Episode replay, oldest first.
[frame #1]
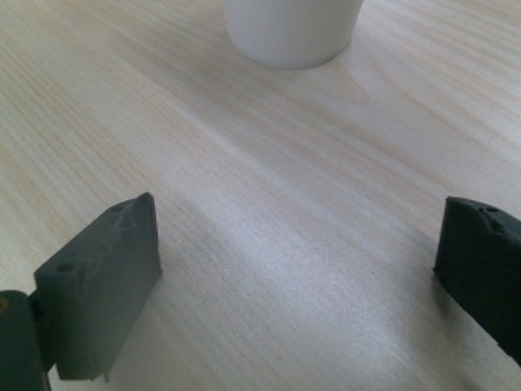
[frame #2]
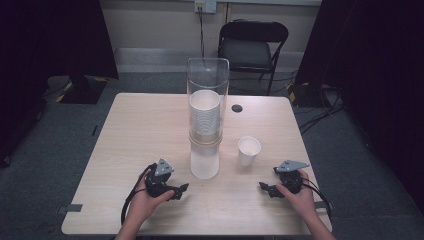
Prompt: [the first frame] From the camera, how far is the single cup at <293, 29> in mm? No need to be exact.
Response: Looks like 127 millimetres.

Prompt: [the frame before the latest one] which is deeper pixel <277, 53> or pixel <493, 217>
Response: It would be pixel <277, 53>.

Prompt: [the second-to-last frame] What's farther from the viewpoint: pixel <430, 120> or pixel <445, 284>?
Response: I'd go with pixel <430, 120>.

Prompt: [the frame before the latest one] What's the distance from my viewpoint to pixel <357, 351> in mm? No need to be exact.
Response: 94 millimetres.

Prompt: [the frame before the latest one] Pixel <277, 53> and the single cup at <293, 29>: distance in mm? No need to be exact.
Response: Best guess: 12 millimetres.

